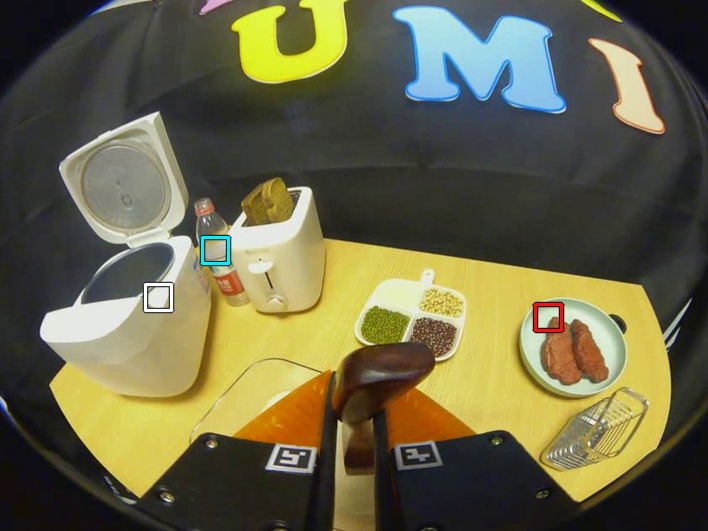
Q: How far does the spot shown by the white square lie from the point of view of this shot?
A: The picture puts the spot shown by the white square at a depth of 27.1cm.
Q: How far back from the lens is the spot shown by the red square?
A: The distance between the lens and the spot shown by the red square is 34.5cm.
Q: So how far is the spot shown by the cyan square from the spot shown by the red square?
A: The straight-line distance between the spot shown by the cyan square and the spot shown by the red square is 53.9cm.
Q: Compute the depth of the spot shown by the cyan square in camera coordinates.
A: The spot shown by the cyan square lies at roughly 38.1cm from the camera.
